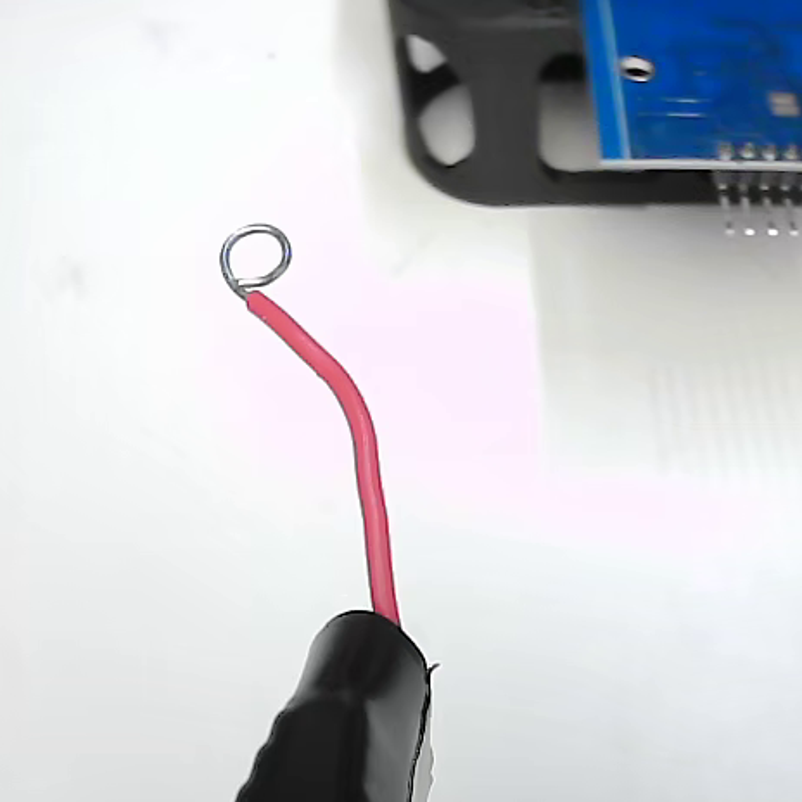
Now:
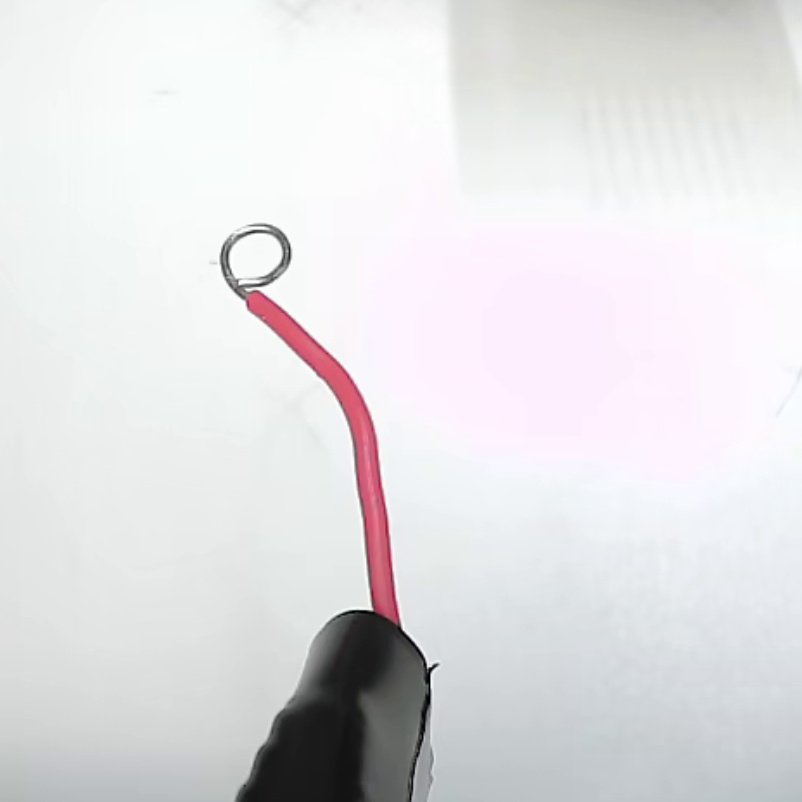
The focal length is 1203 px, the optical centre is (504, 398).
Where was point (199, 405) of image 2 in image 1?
[313, 619]
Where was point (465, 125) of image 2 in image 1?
[548, 368]
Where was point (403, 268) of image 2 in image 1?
[493, 504]
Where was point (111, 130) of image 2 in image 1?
[223, 354]
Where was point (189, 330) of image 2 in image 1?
[302, 552]
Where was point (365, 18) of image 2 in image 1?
[455, 256]
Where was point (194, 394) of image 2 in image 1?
[308, 610]
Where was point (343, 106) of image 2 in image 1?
[437, 345]
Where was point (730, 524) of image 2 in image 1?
[767, 731]
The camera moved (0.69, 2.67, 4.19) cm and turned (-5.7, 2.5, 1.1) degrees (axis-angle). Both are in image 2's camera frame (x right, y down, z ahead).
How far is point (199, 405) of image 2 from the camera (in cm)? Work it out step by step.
Match in image 1: (313, 619)
Lens distortion: too large to triangulate
Depth by eye ≈ 26.1 cm
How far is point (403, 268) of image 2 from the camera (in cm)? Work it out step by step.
Match in image 1: (493, 504)
Lens distortion: small
Corrected for the turn = (493, 504) rotated by (5.7, -2.5, -1.1) degrees = (441, 385)
Disparity in y = 385 - 268 = 117 px
Pixels from centre = 385 - 398 = -13 px
Depth = (focal length · move down - pixels from centre · move ahead) / disparity = (1203 · 2.67 - (-13) · 4.19) / 117 = (3212.01 - (-54.47)) / 117 = 3266.48 / 117 = 27.9 cm
